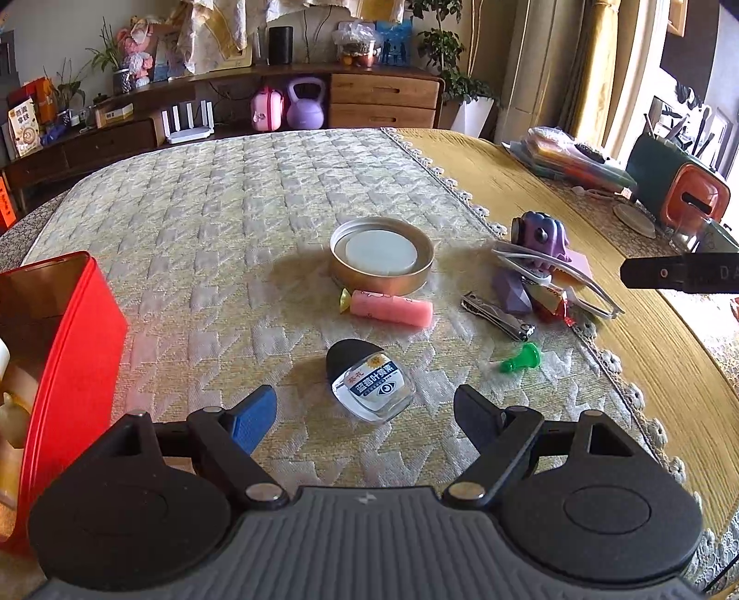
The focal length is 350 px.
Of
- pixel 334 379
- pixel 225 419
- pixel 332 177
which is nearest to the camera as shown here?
pixel 225 419

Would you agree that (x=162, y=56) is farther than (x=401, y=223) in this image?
Yes

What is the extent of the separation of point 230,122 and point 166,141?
0.350 meters

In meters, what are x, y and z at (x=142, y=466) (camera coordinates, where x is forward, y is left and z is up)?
(0.056, 0.047, -0.033)

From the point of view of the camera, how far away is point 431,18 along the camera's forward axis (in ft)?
4.038

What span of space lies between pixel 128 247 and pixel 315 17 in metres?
1.715

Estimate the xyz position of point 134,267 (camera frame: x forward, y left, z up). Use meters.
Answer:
(0.247, 0.198, 0.035)

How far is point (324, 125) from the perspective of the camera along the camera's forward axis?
1.435 m

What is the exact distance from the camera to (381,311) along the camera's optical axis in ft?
0.715

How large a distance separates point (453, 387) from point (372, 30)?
171.3 cm

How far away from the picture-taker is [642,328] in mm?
242

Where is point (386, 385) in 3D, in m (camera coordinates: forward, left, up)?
(0.173, -0.010, -0.039)

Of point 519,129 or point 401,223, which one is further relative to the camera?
point 519,129

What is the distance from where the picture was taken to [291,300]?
234mm

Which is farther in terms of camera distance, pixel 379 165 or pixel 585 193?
pixel 585 193

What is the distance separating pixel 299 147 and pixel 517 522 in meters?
0.490

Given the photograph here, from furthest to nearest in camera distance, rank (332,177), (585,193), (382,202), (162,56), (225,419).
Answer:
(162,56) > (585,193) > (332,177) > (382,202) > (225,419)

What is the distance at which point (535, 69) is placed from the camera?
1.219 meters

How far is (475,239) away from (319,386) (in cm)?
20.5

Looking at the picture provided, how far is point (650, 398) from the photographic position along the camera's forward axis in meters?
0.188

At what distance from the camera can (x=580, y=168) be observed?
45.2cm

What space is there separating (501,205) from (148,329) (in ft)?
1.220

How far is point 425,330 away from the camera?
223 millimetres
